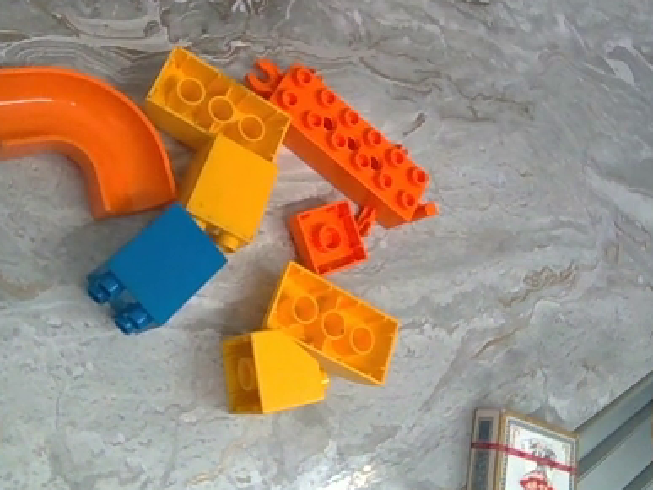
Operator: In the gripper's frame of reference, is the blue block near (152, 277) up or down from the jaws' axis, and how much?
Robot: down 75 mm
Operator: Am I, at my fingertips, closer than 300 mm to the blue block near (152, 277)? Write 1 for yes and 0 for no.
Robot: 1
